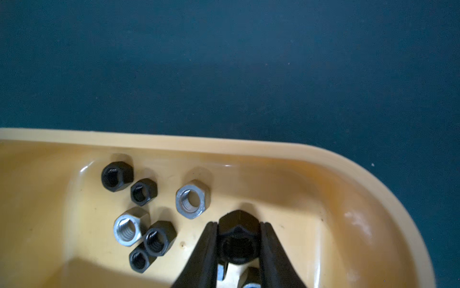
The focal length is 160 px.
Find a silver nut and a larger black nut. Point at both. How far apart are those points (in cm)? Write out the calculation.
Silver nut: pixel (131, 224), depth ≈ 13.1 cm
Larger black nut: pixel (160, 235), depth ≈ 13.0 cm
Gap across the image ≈ 2.5 cm
Depth gap = 13.1 - 13.0 = 0.1 cm
Straight-line distance = √(gap across the image² + depth gap²) = √(2.5² + 0.1²) = 2.5 cm
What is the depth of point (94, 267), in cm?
14.2
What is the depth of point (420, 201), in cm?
11.4
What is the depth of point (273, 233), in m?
0.083
